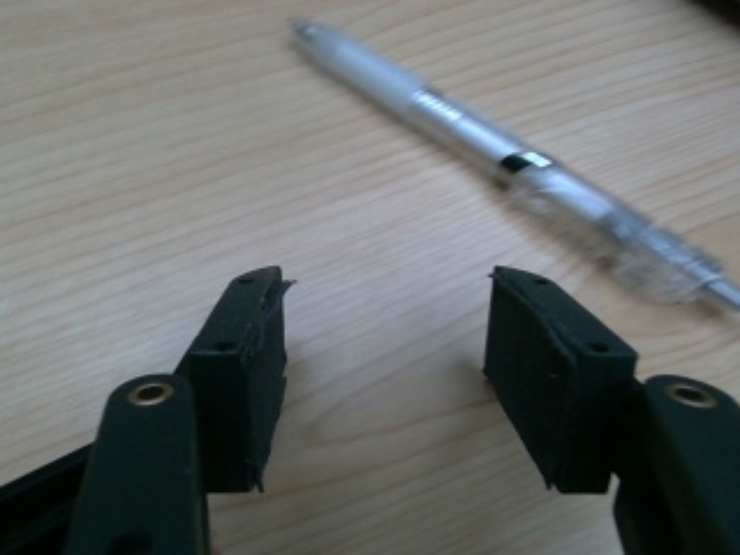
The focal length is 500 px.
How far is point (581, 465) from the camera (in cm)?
7.1
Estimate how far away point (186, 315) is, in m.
0.118
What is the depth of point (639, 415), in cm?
6.5
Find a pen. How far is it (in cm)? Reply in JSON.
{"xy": [660, 264], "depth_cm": 11.6}
